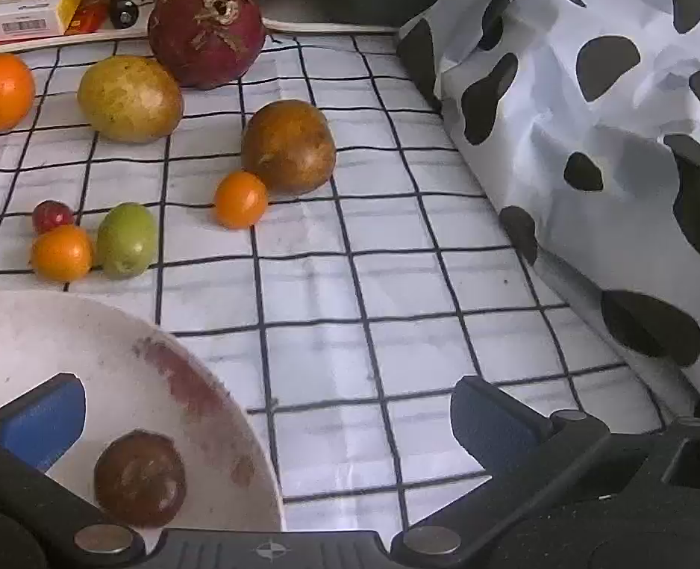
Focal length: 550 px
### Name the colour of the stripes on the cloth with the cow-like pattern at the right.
That cloth has dark spots or patches on a pale background, not stripes.

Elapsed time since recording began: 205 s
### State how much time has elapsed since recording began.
205 seconds

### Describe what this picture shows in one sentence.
A gripper with blue-padded fingers reaches over a table with a white grid-patterned cloth, where several round fruits lie near a stained pale plate holding a brown round item.

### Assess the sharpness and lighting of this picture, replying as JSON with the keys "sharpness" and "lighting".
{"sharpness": "slightly soft and grainy", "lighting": "moderate, fairly even indoor-looking light"}

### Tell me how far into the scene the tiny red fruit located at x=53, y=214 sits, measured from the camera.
24.8cm

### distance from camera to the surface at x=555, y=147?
29.5cm

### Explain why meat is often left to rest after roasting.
Resting lets the juices settle back through the meat, so less runs out when it is carved.

